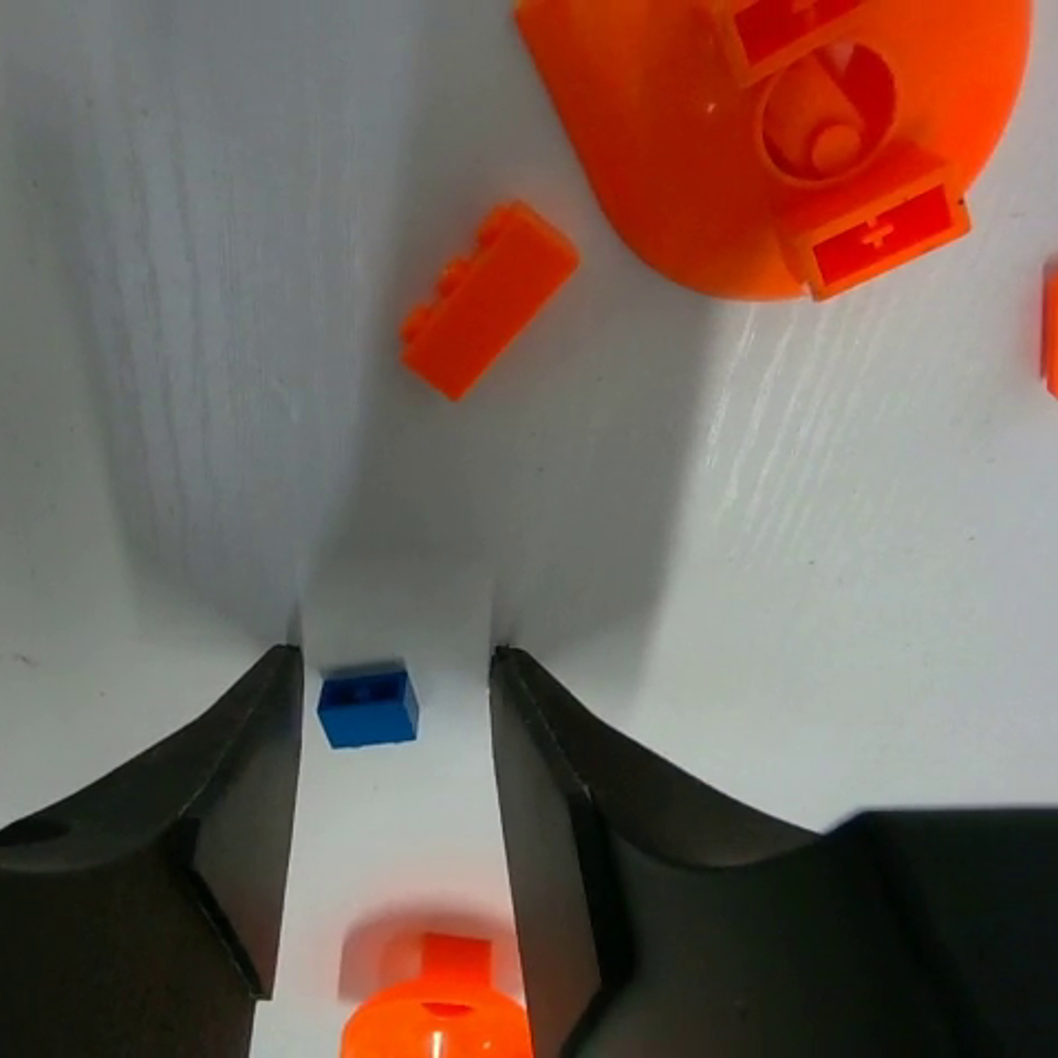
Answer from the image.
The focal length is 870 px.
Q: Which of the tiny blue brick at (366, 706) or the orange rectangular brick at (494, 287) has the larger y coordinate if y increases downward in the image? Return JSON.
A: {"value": "the tiny blue brick"}
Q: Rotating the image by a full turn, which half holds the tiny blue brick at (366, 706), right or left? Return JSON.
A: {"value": "left"}
